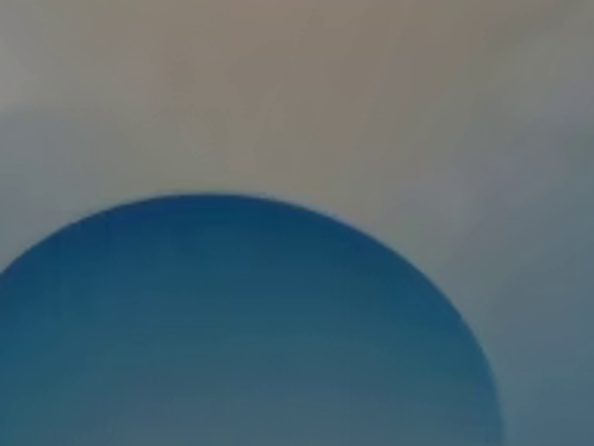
**Can you measure the spot at pixel 542,134 to the spot at pixel 242,150 in cm? Tell me briefly.**
About 2.0 cm apart.

**Please give distance of the spot at pixel 450,401 from the spot at pixel 564,29. [cm] Tell me briefly.**
Straight line: 2.7 cm.

**Where along the depth axis is the spot at pixel 72,317, counting from the camera in cm? Tell me briefly.**
Roughly 7.2 cm from the viewpoint.

**I'd like the distance from the camera to the spot at pixel 542,134. [cm] Tell me briefly.**
7.0 cm from the camera.

